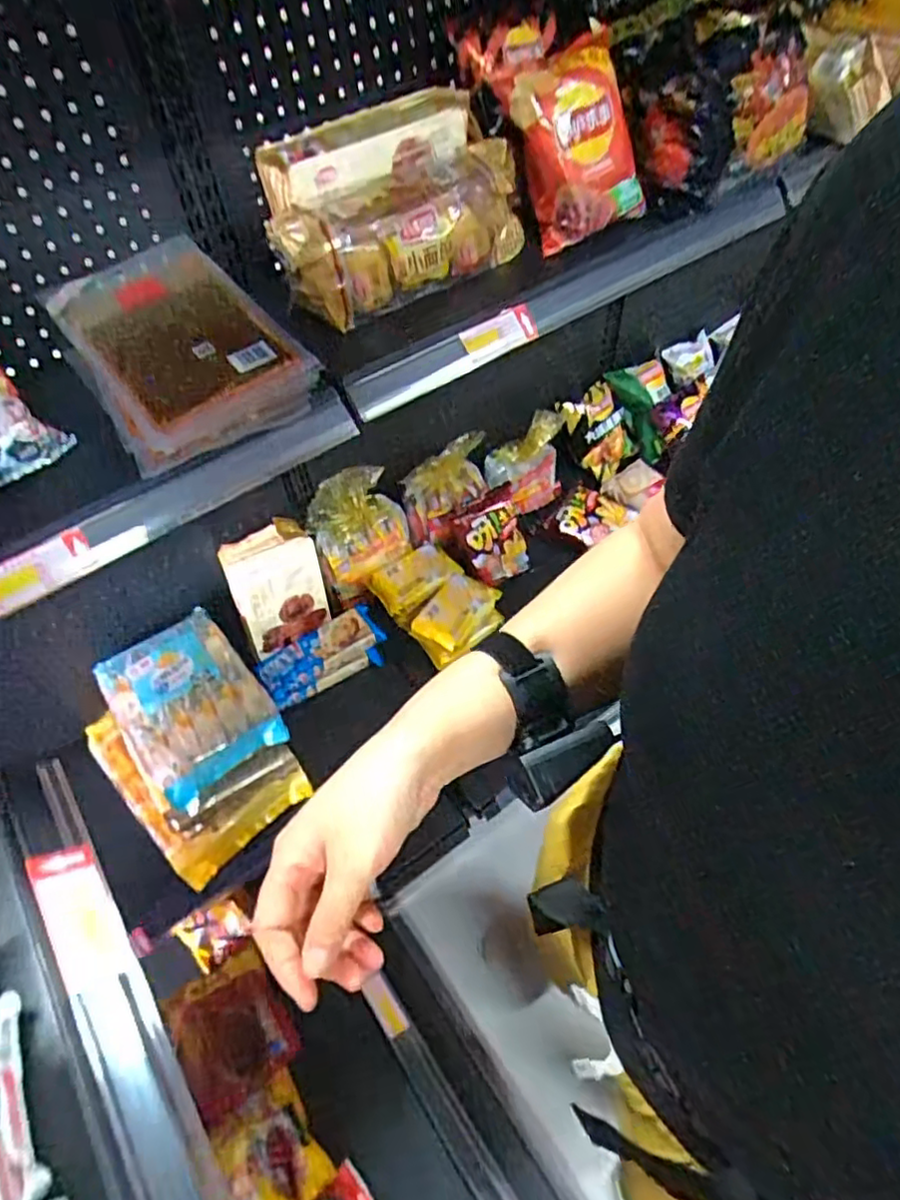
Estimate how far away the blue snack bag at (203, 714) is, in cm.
97.8
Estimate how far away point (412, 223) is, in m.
0.69
